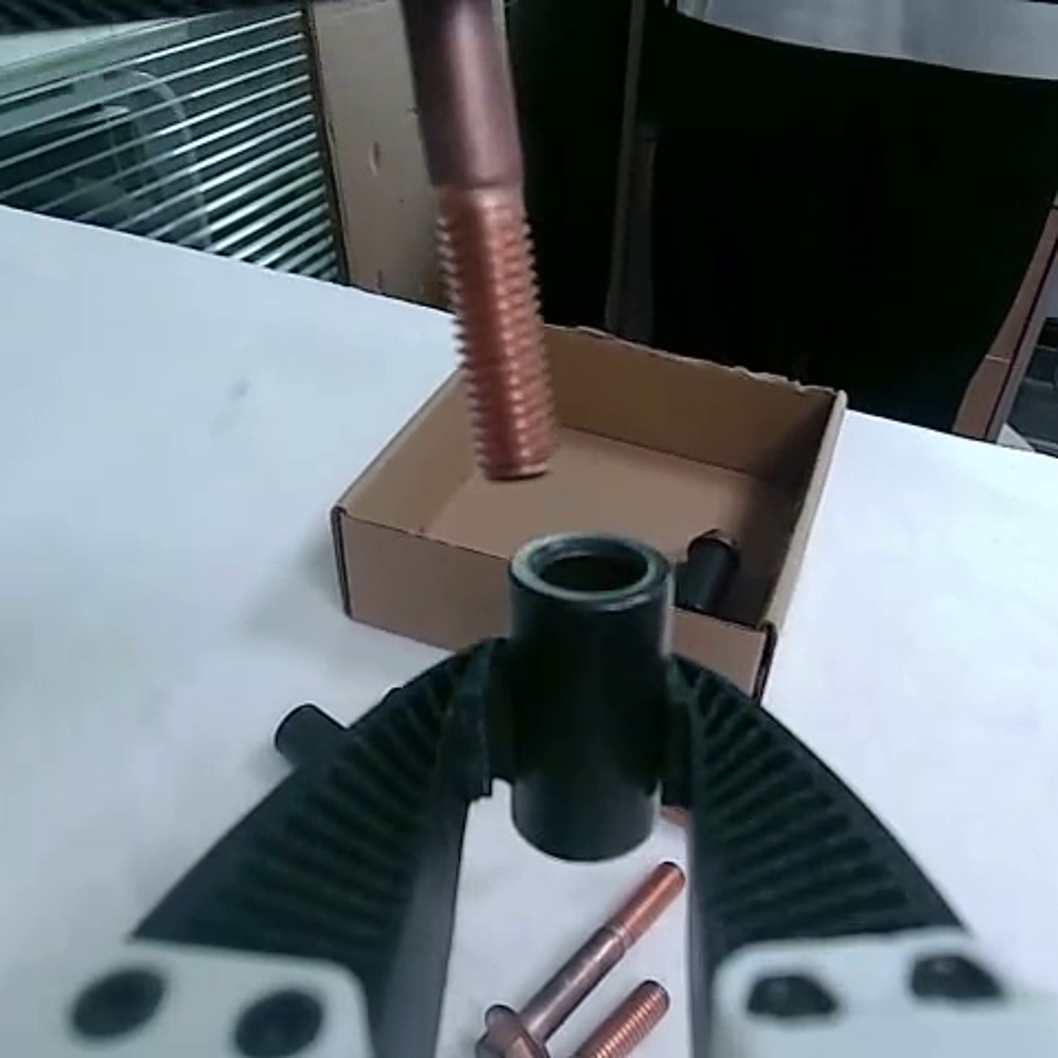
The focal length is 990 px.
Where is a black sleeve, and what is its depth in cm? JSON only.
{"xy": [591, 662], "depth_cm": 12.4}
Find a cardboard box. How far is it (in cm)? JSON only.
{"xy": [444, 563], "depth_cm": 32.8}
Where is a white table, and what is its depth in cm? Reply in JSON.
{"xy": [91, 552], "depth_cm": 38.0}
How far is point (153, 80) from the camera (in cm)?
93.4
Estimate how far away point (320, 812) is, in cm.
9.9
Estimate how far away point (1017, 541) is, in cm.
42.8
